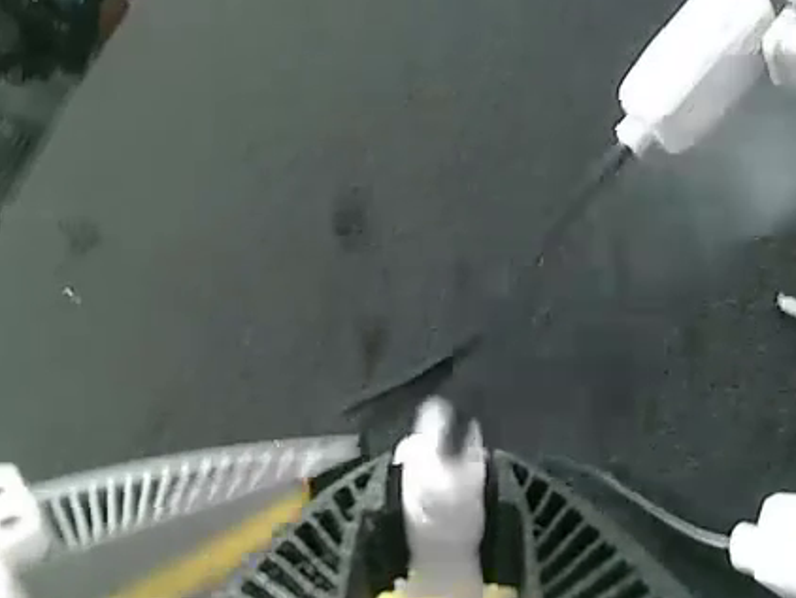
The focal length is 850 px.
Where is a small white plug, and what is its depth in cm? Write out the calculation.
Location: (444, 532)
Edge pixels: (401, 496), (483, 500)
Apparent size = sqrt((483 - 401)**2 + (500 - 496)**2) = 82 px
Actual size ~ 1.2 cm
Depth = focal length * actual size / apparent size = 850 * 1.2 / 82 = 12.4 cm
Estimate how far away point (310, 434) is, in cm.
31.5
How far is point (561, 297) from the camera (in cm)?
27.5
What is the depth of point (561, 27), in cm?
33.1
